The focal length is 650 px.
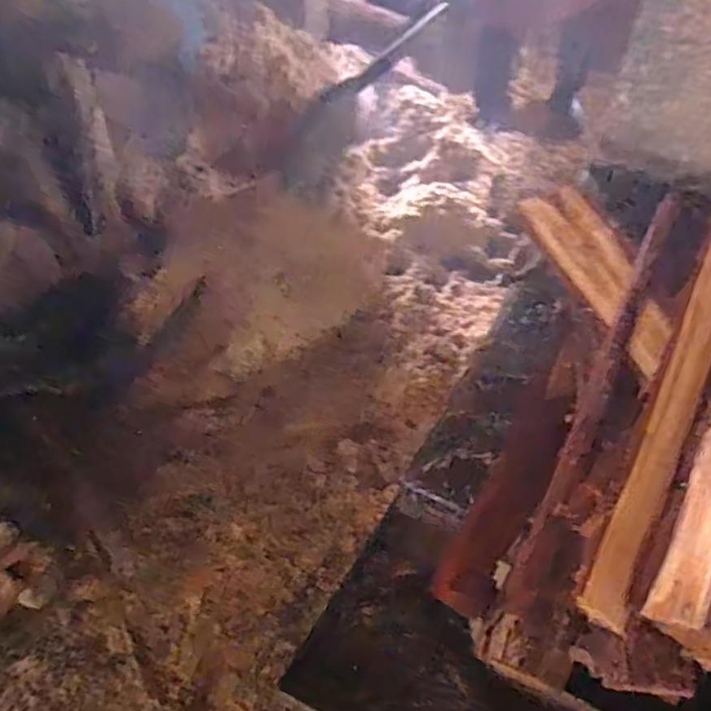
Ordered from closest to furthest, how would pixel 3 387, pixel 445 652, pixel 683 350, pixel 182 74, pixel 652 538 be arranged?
pixel 652 538, pixel 683 350, pixel 445 652, pixel 3 387, pixel 182 74

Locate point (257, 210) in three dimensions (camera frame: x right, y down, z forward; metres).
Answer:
(-0.287, -0.393, 1.980)

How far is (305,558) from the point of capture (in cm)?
144.5

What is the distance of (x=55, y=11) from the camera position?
5.044 ft

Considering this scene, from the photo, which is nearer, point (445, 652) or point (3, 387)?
point (445, 652)

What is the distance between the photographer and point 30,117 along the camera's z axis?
1738 mm

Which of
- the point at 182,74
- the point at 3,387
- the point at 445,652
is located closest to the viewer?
the point at 445,652

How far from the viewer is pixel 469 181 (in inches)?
87.20

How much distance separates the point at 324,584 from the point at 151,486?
0.496 metres

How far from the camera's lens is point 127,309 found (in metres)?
1.930

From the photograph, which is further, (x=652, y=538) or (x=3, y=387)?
(x=3, y=387)

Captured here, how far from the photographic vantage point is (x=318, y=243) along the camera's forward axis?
2.004 metres

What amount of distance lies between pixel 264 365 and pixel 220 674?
0.873 metres

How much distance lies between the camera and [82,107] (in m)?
1.708

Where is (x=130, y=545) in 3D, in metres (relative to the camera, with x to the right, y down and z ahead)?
(-0.525, 0.452, 1.460)

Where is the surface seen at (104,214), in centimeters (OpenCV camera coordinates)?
(-70.7, -37.3, 191.3)

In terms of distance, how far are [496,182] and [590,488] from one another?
1.872 meters

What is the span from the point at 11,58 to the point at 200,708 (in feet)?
5.121

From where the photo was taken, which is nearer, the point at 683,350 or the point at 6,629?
the point at 683,350

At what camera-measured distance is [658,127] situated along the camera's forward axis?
32.38 inches

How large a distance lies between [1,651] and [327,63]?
2.153 meters

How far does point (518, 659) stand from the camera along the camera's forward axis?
0.470 meters

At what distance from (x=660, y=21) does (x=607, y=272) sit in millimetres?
277
